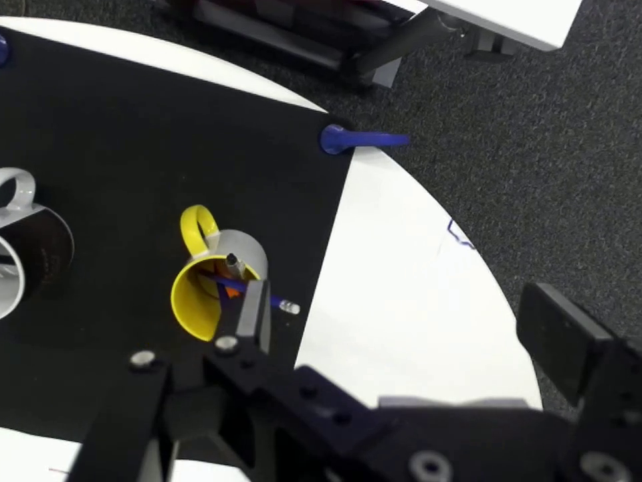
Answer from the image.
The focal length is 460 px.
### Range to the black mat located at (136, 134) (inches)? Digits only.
17.5

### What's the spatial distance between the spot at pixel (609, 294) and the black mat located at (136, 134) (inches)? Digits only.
56.3

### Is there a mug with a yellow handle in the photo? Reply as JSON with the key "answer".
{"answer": "yes"}

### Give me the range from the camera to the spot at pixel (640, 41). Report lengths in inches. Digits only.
47.4

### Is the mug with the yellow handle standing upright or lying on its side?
The mug with the yellow handle is lying on its side.

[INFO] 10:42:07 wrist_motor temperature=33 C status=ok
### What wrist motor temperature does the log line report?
33 C

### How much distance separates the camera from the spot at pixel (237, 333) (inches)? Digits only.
4.7

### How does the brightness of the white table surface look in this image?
The white table surface looks very bright and washed out.

